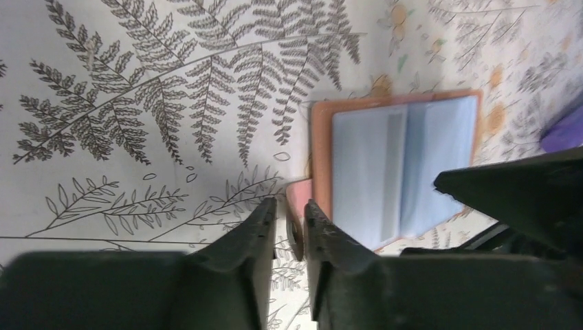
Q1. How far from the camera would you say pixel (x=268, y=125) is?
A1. 14.4 cm from the camera.

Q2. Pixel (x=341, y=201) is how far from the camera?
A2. Roughly 17.2 cm from the viewpoint.

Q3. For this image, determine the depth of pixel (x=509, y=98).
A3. Pixel (x=509, y=98) sits about 26.7 cm away.

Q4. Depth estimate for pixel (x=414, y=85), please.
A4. Depth: 19.4 cm.

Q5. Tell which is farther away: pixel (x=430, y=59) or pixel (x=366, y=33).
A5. Pixel (x=430, y=59), by depth.

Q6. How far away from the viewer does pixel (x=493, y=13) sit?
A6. That's 22.4 cm.

